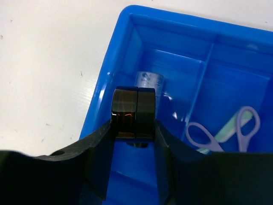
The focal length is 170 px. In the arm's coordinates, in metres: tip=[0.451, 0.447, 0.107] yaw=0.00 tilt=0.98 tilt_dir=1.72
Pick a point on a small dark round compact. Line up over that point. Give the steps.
Small dark round compact: pixel (133, 107)
Where the gripper would land: (133, 122)
Offset right in the picture ≈ 0.008 m
Offset up in the picture ≈ 0.012 m
Picture right, in the arm's axes = (cos(yaw), sin(yaw)) = (cos(0.00), sin(0.00)) = (1.000, 0.000)
Picture up, in the arm's axes = (-sin(yaw), cos(yaw)) = (0.000, 1.000)
Move = offset right × picture right + offset up × picture up = 0.008 × (1.000, 0.000) + 0.012 × (0.000, 1.000) = (0.008, 0.012) m
Goal = tip + move = (0.451, 0.447) + (0.008, 0.012) = (0.459, 0.459) m
Distance to move = √(0.008² + 0.012²) = 0.014 m
Lined up before the move (within 0.02 m)? 0.014 < 0.02, so yes
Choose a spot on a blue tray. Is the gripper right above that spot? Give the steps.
Blue tray: pixel (102, 85)
Where the gripper would land: (133, 122)
Offset right in the picture ≈ -0.030 m
Offset up in the picture ≈ 0.034 m
Picture right, in the arm's axes = (cos(yaw), sin(yaw)) = (cos(0.00), sin(0.00)) = (1.000, 0.000)
Picture up, in the arm's axes = (-sin(yaw), cos(yaw)) = (0.000, 1.000)
Move = offset right × picture right + offset up × picture up = -0.030 × (1.000, 0.000) + 0.034 × (0.000, 1.000) = (-0.030, 0.034) m
Goal = tip + move = (0.451, 0.447) + (-0.030, 0.034) = (0.421, 0.481) m
Distance to move = √((-0.030)² + 0.034²) = 0.045 m
Lined up (within 0.02 m)? 0.045 ≥ 0.02, so no
